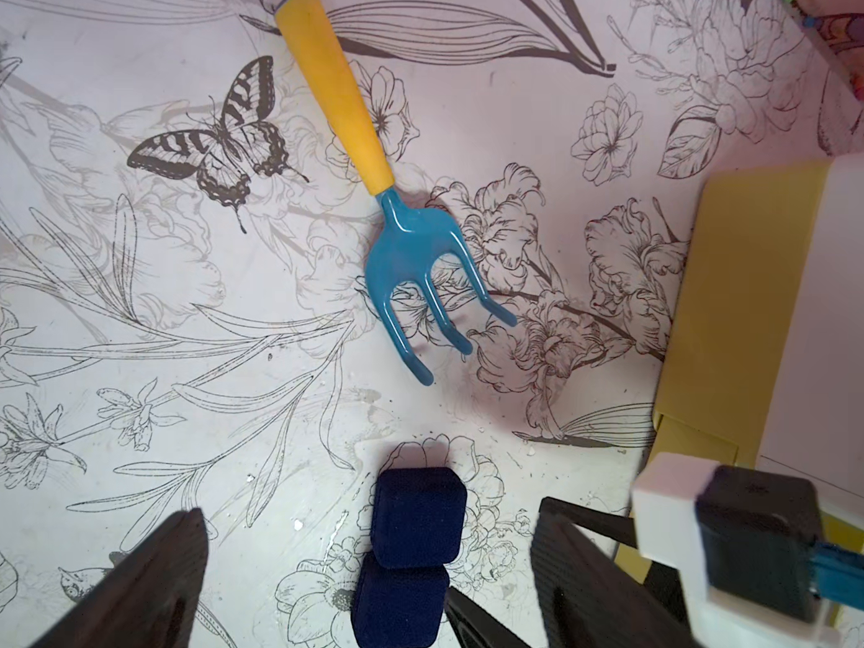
Operator: How should I move, left or right, to get my gripper in line with the blue-and-yellow fork @ (409, 259)?
Robot: Right
Operator: camera to the blue-and-yellow fork @ (409, 259) distance pls
A rough figure will do.
Robot: 261 mm
